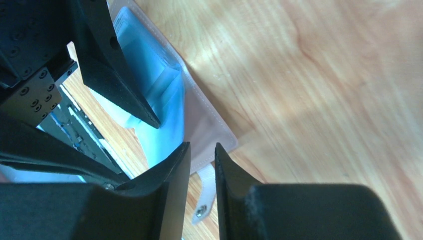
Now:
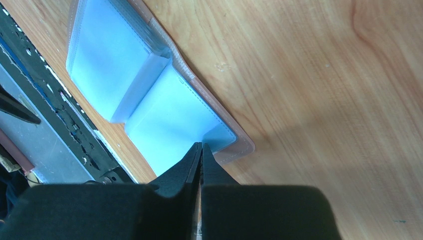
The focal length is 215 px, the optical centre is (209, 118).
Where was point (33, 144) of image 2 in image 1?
hidden
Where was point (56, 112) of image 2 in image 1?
[61, 126]
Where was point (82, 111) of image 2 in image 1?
[89, 123]
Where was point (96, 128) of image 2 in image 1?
[102, 137]
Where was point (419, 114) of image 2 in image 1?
[342, 98]
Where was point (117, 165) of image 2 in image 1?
[120, 171]
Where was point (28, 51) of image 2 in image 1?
hidden
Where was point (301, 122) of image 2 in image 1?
[275, 111]
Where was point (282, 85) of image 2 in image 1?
[261, 86]
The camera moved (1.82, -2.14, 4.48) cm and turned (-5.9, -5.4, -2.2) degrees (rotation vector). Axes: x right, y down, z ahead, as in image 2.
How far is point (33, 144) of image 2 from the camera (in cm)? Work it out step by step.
Match in image 1: hidden, so can't triangulate
Depth by eye ≈ 44.1 cm
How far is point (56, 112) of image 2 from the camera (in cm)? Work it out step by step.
Match in image 1: (61, 126)
Lens distortion: small
With the camera's turn undone = (61, 126) rotated by (5.9, 5.4, 2.2) degrees = (89, 99)
Parallax in x = 89 - 56 = 33 px
Pixels from centre = 89 - 209 = -120 px
Depth = (focal length · move right - pixels from centre · move ahead) / parallax = (215 · 1.82 - (-120) · 4.48) / 33 = (391.3 - (-537.6)) / 33 = 928.9 / 33 = 28.1 cm
